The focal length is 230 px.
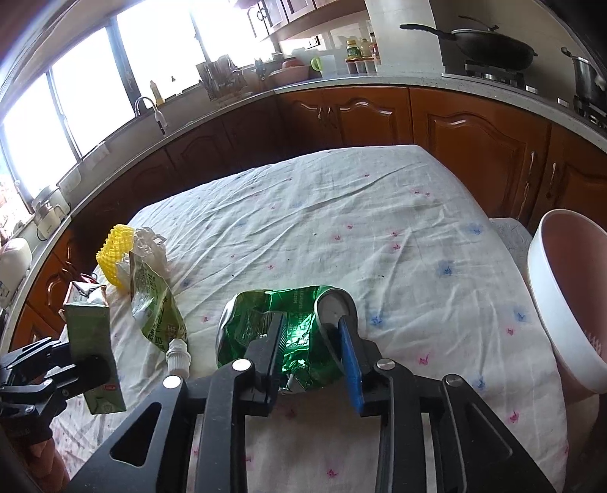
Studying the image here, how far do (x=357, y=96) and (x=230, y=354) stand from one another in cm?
95.9

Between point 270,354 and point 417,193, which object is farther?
point 417,193

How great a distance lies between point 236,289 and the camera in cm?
21.0

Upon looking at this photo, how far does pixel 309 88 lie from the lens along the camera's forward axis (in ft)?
2.975

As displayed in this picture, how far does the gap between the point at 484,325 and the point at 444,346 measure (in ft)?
0.120

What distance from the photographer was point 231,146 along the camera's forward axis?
120.3 centimetres

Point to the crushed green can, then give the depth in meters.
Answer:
(296, 325), 0.121 meters

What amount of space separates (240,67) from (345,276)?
5.975ft

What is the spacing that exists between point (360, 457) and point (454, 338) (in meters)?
0.096

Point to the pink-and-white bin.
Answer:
(565, 303)

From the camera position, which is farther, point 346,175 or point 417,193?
point 346,175

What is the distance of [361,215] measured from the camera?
238mm

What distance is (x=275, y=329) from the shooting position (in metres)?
0.097

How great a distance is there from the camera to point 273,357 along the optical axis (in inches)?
3.19

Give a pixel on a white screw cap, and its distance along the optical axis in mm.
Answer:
[178,350], 131 mm

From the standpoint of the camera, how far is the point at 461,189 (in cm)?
22.6

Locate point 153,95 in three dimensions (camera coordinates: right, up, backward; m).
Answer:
(-1.100, 1.173, -1.072)

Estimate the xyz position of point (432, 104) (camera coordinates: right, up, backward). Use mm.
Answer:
(378, 474, -516)

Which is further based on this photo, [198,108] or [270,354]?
[198,108]

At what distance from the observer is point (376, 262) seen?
0.191 meters
